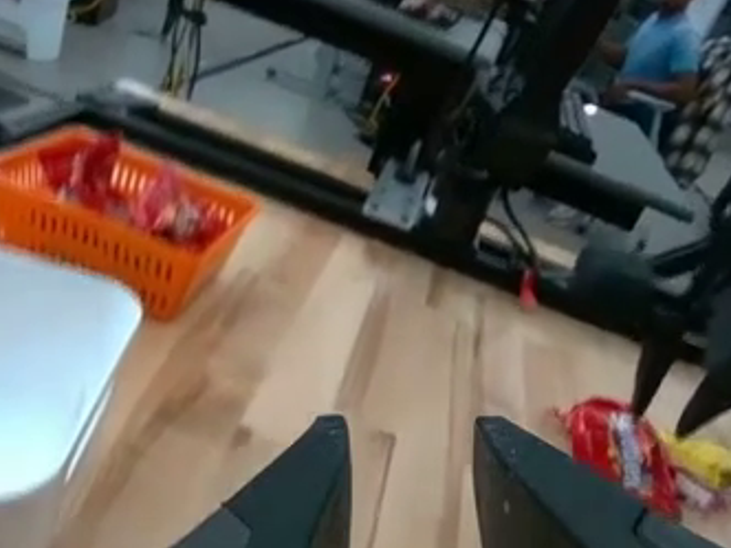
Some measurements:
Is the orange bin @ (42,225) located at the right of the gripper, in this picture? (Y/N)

N

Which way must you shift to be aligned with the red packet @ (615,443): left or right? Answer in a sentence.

The side of the gripper that the red packet @ (615,443) is on is the right.

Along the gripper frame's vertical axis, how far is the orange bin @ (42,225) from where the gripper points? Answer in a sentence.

The up/down move of the end effector in its own frame that lines it up with the orange bin @ (42,225) is 3.8 centimetres down.

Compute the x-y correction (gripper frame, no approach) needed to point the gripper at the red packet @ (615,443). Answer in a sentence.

The in-plane displacement from the gripper axis to the red packet @ (615,443) amounts to 16.8 centimetres right and 18.6 centimetres down.

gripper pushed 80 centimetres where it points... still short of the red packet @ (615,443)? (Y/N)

N

